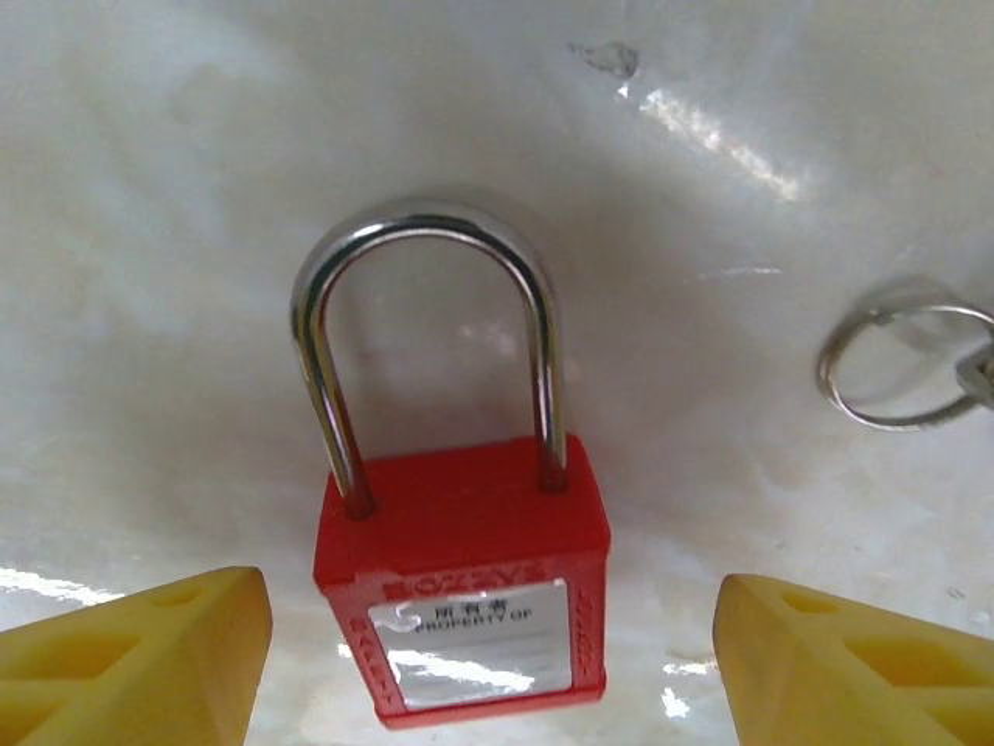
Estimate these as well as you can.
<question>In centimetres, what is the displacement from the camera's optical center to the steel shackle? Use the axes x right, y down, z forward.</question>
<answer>(-0.8, -0.7, 8.1)</answer>
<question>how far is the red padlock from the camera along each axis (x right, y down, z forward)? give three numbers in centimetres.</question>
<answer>(-0.3, 3.2, 8.4)</answer>
